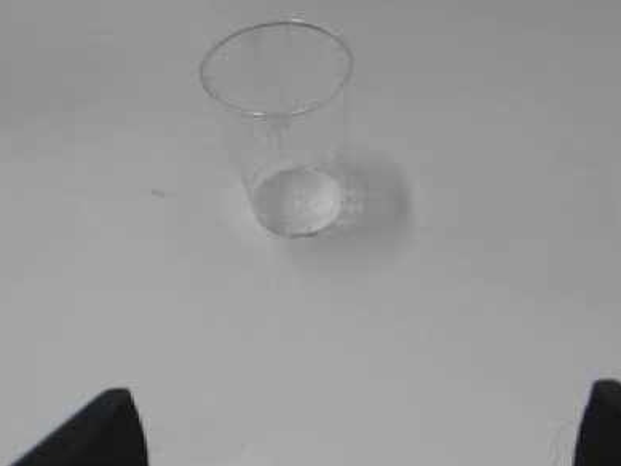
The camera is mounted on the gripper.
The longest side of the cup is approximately eleven centimetres.
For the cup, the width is six centimetres.
